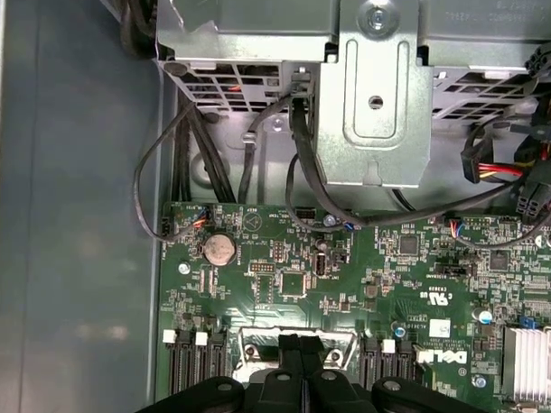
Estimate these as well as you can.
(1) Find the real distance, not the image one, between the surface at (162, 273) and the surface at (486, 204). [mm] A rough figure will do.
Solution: 225 millimeters
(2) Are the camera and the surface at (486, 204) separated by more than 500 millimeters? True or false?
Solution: False
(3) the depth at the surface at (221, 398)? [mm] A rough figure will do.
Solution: Looks like 97 millimeters.
